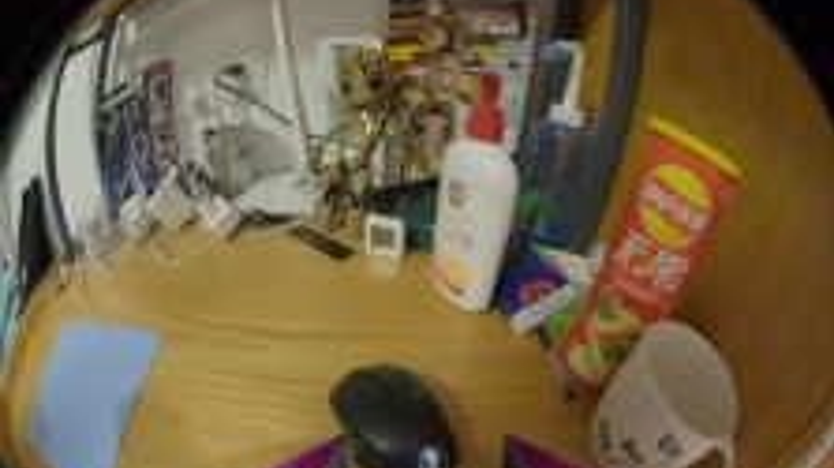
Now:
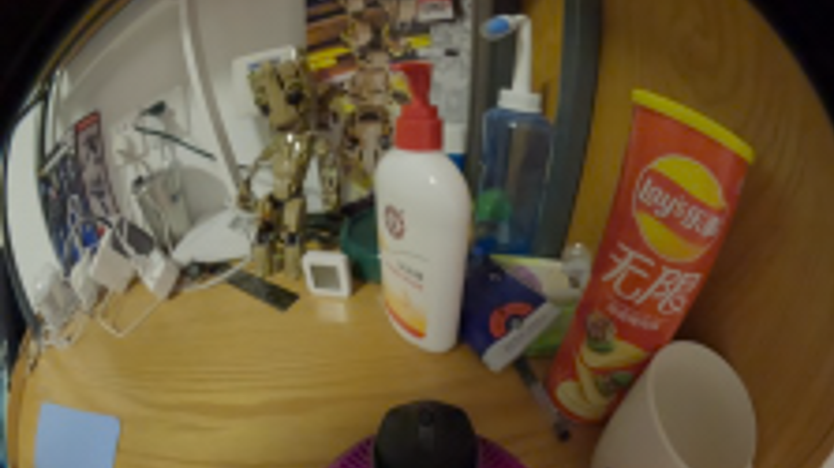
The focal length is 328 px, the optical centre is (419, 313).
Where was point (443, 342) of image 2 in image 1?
[479, 302]
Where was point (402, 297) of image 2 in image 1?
[450, 259]
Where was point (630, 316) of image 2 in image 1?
[632, 288]
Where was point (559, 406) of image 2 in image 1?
[569, 369]
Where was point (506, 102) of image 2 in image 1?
[555, 115]
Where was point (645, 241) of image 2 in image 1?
[646, 228]
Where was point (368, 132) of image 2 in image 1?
[433, 123]
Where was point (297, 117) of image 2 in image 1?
[374, 100]
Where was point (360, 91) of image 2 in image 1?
[431, 86]
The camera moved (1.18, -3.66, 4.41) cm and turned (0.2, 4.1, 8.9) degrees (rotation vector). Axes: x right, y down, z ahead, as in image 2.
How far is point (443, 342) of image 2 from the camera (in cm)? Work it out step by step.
Same point in image 1: (479, 302)
Lens distortion: small
With the camera's turn undone = (479, 302) rotated by (-0.2, -4.1, -8.9) degrees = (453, 296)
Shift in y = 296 − 342 = -46 px
Pixels from centre = 296 − 313 = -17 px
Depth = (focal length × move down − pixels from centre × move ahead) / shift = (328 × (-3.66) − (-17) × 4.41) / (-46) = (-1200.48 − (-74.97)) / (-46) = -1125.51 / (-46) = 24.5 cm
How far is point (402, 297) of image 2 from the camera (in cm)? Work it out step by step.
Same point in image 1: (450, 259)
Lens distortion: small
With the camera's turn undone = (450, 259) rotated by (-0.2, -4.1, -8.9) degrees = (418, 258)
Shift in y = 258 − 297 = -39 px
Pixels from centre = 258 − 313 = -55 px
Depth = (focal length × move down − pixels from centre × move ahead) / shift = (328 × (-3.66) − (-55) × 4.41) / (-39) = (-1200.48 − (-242.55)) / (-39) = -957.93 / (-39) = 24.6 cm
